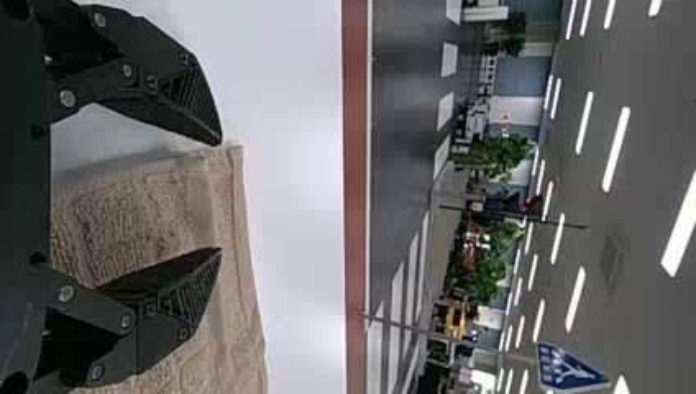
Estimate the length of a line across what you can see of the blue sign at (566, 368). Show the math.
Physical size ~ 41.8 cm
Opposite edges: (539, 368), (596, 368)
Size in the image = 596 - 539 = 57 px
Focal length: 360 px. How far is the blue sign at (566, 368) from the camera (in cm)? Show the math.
Depth = focal length * physical size / size in the image = 360 * 41.8 / 57 = 264.0 cm
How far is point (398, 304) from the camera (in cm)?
500.0
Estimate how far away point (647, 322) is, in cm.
361.2
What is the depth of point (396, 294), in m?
4.856
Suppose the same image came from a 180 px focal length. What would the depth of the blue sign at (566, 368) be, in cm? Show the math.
Depth = focal length * physical size / size in the image = 180 * 41.8 / 57 = 132.0 cm
